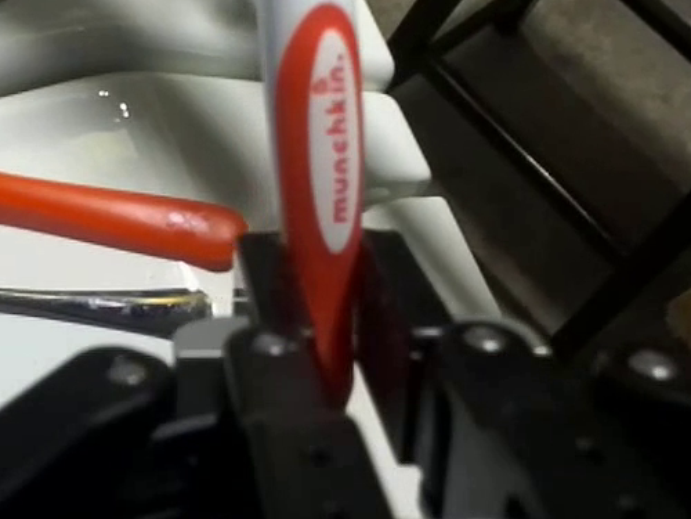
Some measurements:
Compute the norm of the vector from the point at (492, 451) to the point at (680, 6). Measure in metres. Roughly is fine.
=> 1.70
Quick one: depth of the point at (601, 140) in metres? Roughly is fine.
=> 1.61
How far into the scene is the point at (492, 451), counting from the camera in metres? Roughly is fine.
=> 0.11
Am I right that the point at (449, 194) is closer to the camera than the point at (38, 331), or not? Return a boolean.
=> false
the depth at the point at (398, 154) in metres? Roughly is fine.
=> 0.50
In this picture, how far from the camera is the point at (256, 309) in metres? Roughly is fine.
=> 0.14
